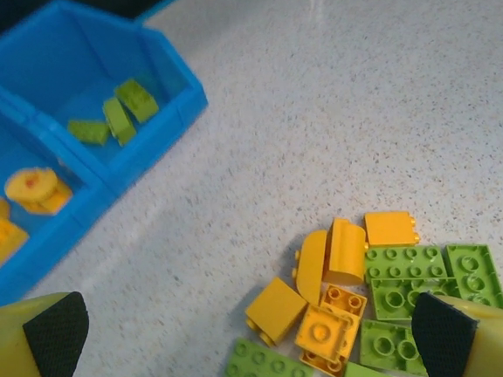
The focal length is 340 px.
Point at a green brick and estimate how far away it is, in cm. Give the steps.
Pixel: (389, 348)
Endpoints: (390, 370), (398, 325)
Apparent size = √((398 - 390)² + (370 - 325)²) = 46 px
Real size ≈ 3.2 cm
Distance = focal length × real size / apparent size = 340 × 3.2 / 46 = 23.7 cm
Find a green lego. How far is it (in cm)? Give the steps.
Pixel: (470, 265)
Endpoints: (459, 283), (495, 271)
Apparent size = √((495 - 459)² + (283 - 271)²) = 38 px
Real size ≈ 3.0 cm
Distance = focal length × real size / apparent size = 340 × 3.0 / 38 = 26.8 cm
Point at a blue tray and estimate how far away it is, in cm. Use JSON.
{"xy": [57, 65], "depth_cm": 45.9}
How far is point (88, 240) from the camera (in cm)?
36.3
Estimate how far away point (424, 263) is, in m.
0.28
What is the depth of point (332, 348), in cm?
24.2
